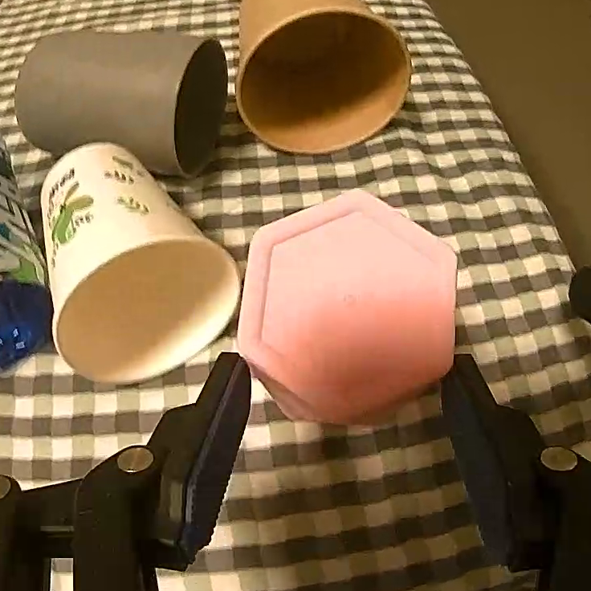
Question: If a vertical line swept across the image from right to left, which would it hit last: the white printed paper cup seen at (130, 270) or the brown paper cup seen at (323, 69)?
A. the white printed paper cup B. the brown paper cup
Answer: A. the white printed paper cup

Question: When the white printed paper cup seen at (130, 270) is pulled away from the brown paper cup seen at (323, 69), which side of the white printed paper cup seen at (130, 270) goes last, right or left?
A. right B. left
Answer: A. right

Question: In image terms, which way, left or right, should the gripper shift to go from the pink hexagonal cup seen at (351, 306) over to the grey cup seen at (122, 97)?
A. left B. right
Answer: A. left

Question: A laser rangefinder at the camera fires one pulse that strikes both the white printed paper cup seen at (130, 270) and the brown paper cup seen at (323, 69). Does the reflection off the white printed paper cup seen at (130, 270) come back earlier?
A. yes B. no
Answer: A. yes

Question: Suppose a caption reads 'the grey cup seen at (122, 97) appears on the right side of the pink hexagonal cup seen at (351, 306)'. Is the caption in error?
A. no B. yes
Answer: B. yes

